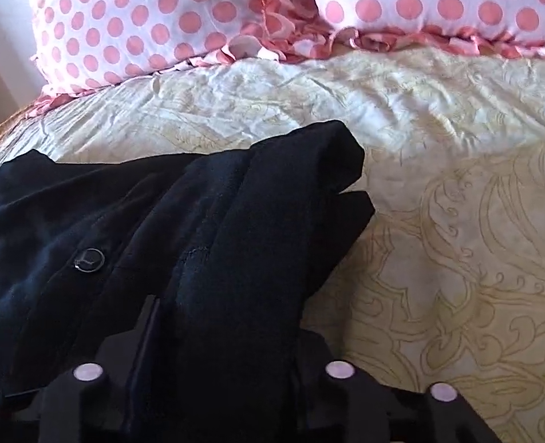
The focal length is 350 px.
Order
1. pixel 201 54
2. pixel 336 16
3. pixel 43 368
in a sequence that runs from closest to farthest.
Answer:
pixel 43 368 < pixel 336 16 < pixel 201 54

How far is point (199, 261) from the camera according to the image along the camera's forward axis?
0.116m

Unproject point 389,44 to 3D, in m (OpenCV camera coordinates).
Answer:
(0.128, -0.180, 0.319)

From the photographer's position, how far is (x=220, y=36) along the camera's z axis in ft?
1.252

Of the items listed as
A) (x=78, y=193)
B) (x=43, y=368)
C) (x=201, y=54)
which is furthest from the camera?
(x=201, y=54)

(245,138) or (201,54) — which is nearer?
(245,138)

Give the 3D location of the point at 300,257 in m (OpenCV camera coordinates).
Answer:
(0.009, 0.011, 0.112)

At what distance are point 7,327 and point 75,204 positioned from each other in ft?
0.275

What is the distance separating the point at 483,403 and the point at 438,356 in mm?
26

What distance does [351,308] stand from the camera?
138mm

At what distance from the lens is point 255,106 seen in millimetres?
289

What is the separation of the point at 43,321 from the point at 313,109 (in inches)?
9.15

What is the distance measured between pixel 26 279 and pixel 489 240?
0.737 feet

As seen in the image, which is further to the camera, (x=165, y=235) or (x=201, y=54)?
(x=201, y=54)

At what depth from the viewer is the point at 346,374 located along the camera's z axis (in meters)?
0.079

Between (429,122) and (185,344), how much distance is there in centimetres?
20.7

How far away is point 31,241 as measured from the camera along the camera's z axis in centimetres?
16.6

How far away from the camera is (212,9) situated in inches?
14.39

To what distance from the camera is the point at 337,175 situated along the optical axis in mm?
149

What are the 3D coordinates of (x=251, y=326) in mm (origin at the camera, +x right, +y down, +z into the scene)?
(-5, 30, 96)

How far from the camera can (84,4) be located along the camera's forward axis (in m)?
0.386

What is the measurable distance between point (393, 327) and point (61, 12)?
0.578m
